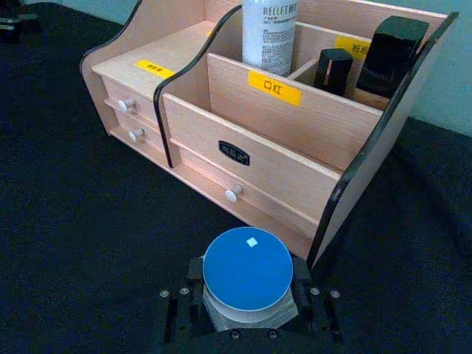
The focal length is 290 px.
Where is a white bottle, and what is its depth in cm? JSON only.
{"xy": [271, 31], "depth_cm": 22.6}
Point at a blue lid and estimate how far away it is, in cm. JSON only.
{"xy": [248, 268], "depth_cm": 14.9}
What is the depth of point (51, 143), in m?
0.345
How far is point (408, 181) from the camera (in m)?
0.288
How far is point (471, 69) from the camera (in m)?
0.310
